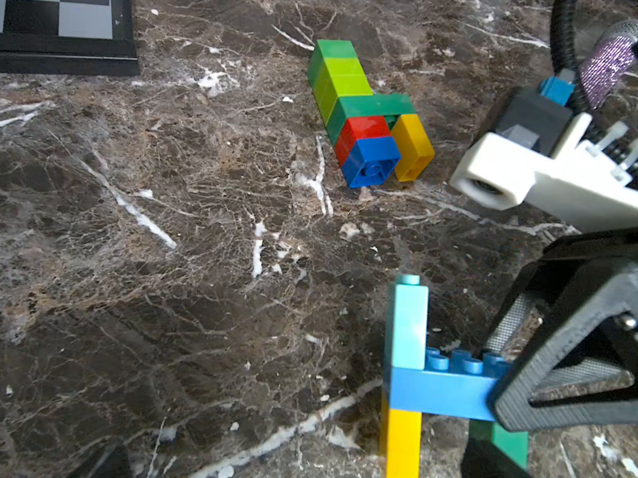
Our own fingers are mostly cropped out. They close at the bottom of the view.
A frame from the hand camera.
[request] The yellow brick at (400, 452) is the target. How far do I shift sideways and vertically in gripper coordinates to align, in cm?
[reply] right by 5.4 cm, down by 6.7 cm
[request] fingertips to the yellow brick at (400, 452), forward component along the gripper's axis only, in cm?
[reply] approx. 4.9 cm
